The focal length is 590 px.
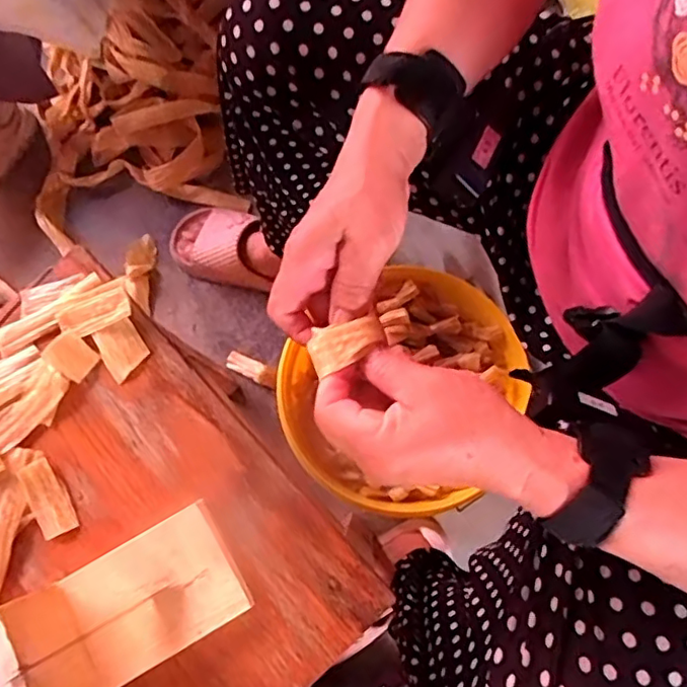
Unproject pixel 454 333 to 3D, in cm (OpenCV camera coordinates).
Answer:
(12.0, -1.0, 64.3)

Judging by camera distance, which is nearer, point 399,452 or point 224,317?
point 399,452

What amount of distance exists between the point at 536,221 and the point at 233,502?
306 mm

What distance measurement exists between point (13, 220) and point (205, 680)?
0.768 m

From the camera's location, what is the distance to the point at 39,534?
403mm

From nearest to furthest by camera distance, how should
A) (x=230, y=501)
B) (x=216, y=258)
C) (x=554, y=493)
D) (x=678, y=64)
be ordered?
1. (x=678, y=64)
2. (x=554, y=493)
3. (x=230, y=501)
4. (x=216, y=258)

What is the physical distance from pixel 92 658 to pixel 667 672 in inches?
13.48

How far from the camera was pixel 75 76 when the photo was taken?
3.030ft

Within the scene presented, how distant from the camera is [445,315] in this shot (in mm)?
655

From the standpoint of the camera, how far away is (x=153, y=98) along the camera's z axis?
0.864 metres

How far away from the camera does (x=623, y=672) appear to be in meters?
0.343

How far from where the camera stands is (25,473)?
0.401 metres

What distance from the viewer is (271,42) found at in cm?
42.9

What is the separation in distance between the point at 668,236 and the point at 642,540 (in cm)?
15.4

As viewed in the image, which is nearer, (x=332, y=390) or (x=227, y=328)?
(x=332, y=390)

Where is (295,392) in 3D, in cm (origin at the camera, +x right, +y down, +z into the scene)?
(-5.1, 5.2, 63.1)

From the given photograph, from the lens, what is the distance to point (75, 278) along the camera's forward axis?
434mm

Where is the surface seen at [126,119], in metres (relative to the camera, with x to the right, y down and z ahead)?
(-0.316, -0.326, 0.863)

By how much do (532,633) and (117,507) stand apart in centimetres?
28.4

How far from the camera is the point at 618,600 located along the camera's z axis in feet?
1.196

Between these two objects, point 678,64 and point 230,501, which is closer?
point 678,64

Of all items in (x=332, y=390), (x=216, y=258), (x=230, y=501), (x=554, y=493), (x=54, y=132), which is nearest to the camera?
(x=554, y=493)

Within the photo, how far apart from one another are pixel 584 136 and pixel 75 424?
0.403 metres
